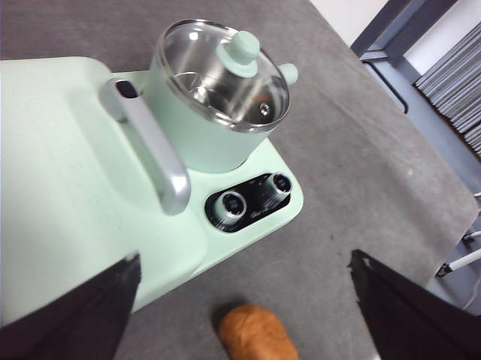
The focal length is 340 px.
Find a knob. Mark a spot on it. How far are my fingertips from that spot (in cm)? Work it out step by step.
Where the fingertips would meet: pixel (248, 262), depth ~ 12.3 cm
Knob: pixel (229, 205), depth ~ 36.6 cm
Forward = object depth - fingertip depth = 36.6 - 12.3 = 24.3 cm
Right of the fingertips ~ -1.9 cm
Down from the fingertips ~ -0.2 cm
Straight-line distance = sqrt(forward**2 + right**2 + down**2) = sqrt(24.3**2 + (-1.9)**2 + (-0.2)**2) = 24.4 cm
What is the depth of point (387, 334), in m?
0.10
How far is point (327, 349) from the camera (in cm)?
42.1
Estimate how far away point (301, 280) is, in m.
0.46
